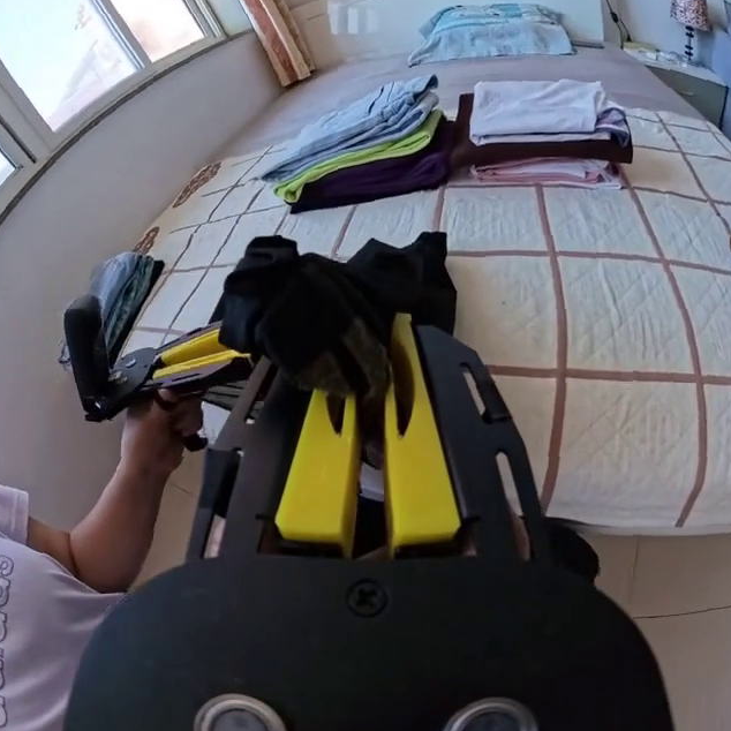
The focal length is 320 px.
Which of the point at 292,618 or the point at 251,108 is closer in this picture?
the point at 292,618

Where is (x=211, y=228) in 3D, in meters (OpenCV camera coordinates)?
(-0.431, -0.376, 0.794)

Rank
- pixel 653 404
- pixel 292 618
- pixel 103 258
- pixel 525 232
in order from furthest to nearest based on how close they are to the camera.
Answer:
pixel 103 258
pixel 525 232
pixel 653 404
pixel 292 618

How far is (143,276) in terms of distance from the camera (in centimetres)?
74.6

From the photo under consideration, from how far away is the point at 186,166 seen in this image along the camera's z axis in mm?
1121

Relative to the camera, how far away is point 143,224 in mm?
1030

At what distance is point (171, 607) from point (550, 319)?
417mm

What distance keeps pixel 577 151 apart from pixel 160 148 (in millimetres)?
1456

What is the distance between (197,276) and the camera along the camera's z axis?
69.5 cm

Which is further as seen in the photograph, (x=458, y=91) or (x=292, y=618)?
(x=458, y=91)

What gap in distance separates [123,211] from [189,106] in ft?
1.956

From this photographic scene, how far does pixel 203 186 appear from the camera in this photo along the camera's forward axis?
1.022 meters

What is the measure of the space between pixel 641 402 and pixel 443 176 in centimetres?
51.7

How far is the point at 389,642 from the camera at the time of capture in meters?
0.040

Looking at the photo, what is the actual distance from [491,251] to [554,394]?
230 millimetres

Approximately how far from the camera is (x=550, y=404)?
1.034 ft

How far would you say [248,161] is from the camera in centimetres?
98.2

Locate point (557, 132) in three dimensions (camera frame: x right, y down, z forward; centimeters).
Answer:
(30.1, -36.5, 37.3)

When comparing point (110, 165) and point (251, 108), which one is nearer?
point (110, 165)

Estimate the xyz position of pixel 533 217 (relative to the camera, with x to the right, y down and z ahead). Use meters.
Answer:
(0.266, -0.234, 0.439)

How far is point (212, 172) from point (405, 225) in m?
1.022

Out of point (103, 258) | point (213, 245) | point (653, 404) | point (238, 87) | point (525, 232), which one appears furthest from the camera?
point (238, 87)

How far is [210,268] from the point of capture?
688 millimetres
